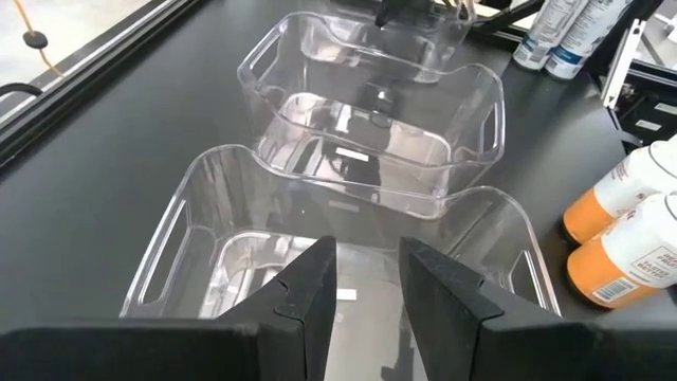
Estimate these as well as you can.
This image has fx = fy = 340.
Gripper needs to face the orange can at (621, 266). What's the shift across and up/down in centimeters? 23.5 centimetres to the right, 10.6 centimetres down
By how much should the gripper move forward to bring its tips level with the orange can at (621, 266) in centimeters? 16.2 centimetres
